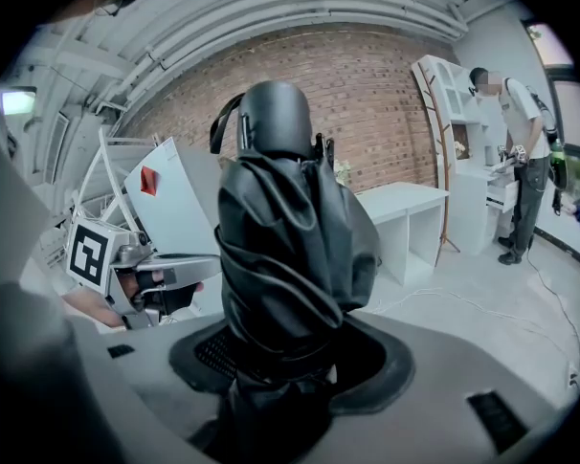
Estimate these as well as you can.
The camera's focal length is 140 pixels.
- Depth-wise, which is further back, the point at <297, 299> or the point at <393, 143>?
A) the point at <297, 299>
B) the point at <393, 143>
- B)
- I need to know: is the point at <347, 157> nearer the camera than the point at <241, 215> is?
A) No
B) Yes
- A)
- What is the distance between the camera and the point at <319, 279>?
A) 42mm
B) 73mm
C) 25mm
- B)
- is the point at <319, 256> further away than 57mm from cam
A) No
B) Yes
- B)
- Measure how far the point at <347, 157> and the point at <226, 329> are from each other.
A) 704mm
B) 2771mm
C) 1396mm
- C)
